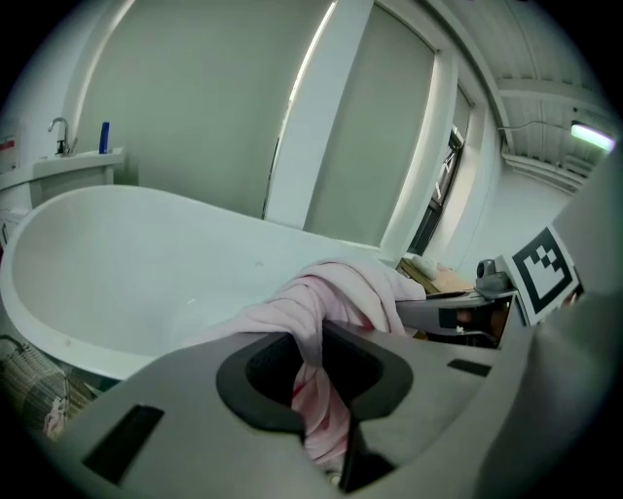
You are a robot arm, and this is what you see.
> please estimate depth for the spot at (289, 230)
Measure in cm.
73.7 cm
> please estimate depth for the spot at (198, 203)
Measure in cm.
55.3 cm
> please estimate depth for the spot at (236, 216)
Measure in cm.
62.6 cm
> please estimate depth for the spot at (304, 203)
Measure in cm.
73.3 cm
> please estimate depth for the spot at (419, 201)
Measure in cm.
93.3 cm
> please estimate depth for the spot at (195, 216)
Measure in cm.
54.9 cm
